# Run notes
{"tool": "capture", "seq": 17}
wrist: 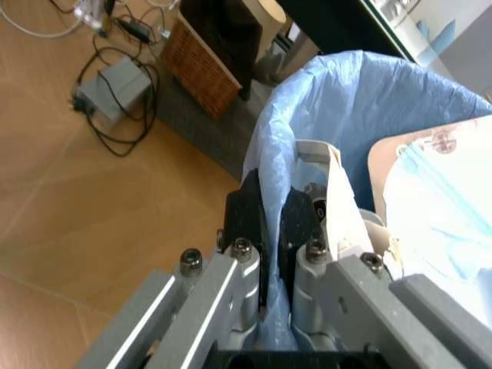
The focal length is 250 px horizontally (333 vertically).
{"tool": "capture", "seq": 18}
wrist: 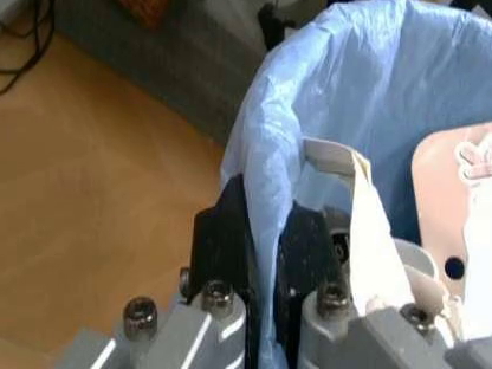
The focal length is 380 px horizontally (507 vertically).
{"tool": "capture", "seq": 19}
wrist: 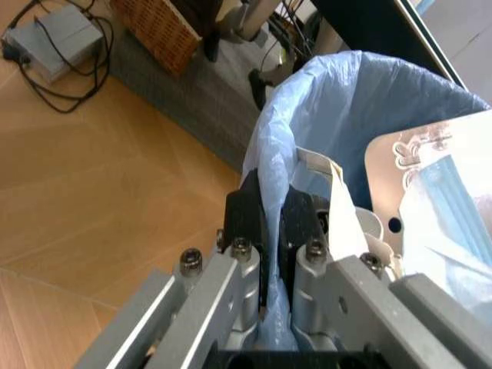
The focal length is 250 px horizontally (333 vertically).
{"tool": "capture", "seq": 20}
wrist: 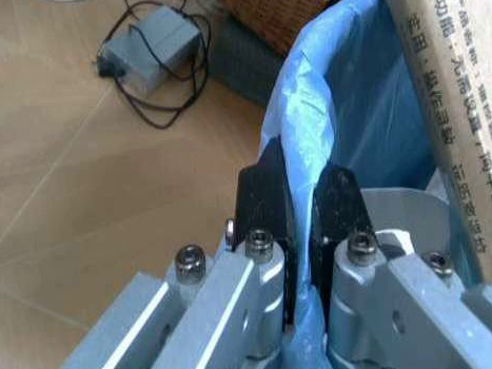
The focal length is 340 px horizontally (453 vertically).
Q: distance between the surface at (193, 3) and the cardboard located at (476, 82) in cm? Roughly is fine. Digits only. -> 114
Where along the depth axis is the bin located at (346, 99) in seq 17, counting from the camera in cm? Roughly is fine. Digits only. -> 15
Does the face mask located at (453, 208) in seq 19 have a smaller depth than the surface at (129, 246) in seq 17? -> Yes
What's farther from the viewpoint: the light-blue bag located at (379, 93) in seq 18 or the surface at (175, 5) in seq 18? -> surface at (175, 5) in seq 18
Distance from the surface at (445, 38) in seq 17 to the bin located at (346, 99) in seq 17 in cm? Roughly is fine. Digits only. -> 289
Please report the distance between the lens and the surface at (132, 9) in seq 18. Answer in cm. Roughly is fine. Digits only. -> 97
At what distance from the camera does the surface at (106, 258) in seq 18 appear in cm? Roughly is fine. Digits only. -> 79
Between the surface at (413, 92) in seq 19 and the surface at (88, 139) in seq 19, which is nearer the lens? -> surface at (413, 92) in seq 19
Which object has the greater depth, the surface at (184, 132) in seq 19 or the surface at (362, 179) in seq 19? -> surface at (184, 132) in seq 19
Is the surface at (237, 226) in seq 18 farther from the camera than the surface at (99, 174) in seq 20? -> No
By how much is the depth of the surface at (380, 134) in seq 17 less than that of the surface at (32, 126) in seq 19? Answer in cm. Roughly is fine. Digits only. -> 53
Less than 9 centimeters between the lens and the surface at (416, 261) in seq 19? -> No
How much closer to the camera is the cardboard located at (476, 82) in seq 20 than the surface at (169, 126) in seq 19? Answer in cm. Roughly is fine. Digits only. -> 93
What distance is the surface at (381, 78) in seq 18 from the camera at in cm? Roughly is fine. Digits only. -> 16
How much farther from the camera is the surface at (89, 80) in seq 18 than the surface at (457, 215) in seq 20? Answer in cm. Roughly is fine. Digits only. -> 86
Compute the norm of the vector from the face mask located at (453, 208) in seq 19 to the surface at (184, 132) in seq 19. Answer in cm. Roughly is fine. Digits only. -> 98
